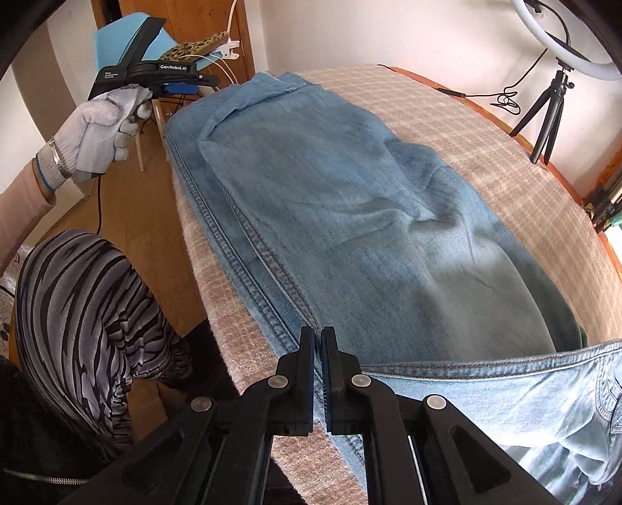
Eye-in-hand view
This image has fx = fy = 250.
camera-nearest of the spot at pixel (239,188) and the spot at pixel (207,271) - the spot at pixel (207,271)
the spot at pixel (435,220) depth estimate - 187 millimetres
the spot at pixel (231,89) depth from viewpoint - 406 millimetres
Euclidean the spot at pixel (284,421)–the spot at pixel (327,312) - 94 millimetres
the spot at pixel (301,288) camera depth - 162 millimetres
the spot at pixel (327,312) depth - 153 millimetres
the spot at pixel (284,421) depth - 61 millimetres
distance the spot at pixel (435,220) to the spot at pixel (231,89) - 463 millimetres
